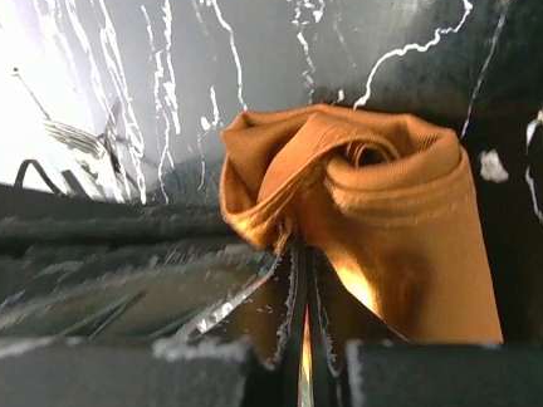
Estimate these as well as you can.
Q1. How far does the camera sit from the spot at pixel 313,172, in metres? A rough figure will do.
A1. 0.11

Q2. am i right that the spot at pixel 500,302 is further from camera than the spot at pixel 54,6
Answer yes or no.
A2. No.

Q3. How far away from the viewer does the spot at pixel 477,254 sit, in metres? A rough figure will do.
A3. 0.10

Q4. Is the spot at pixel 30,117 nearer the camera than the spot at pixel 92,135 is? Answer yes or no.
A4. No.

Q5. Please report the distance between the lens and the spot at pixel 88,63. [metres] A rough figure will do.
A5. 0.33

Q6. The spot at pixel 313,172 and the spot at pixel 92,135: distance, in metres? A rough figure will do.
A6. 0.33

